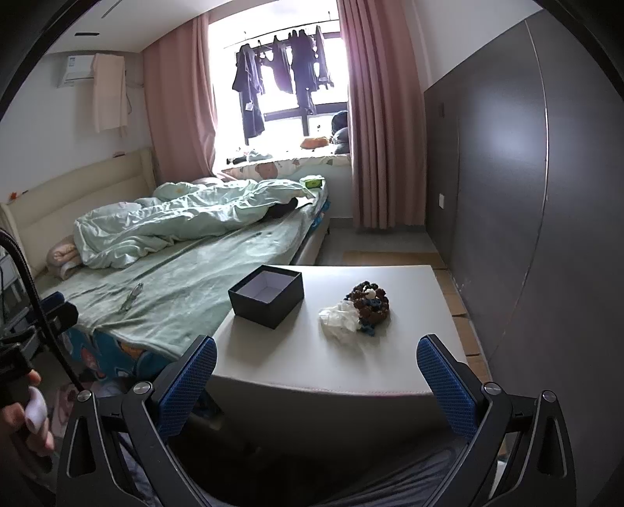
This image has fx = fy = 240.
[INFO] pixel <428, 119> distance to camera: 1.38 meters.
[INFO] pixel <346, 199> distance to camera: 1.94 meters.
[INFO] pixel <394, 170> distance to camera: 1.62 meters.
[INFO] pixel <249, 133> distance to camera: 2.12 meters.
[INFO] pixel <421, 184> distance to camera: 1.65 meters.
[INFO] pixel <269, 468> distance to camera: 0.47 meters.
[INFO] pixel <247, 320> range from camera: 0.44 meters.
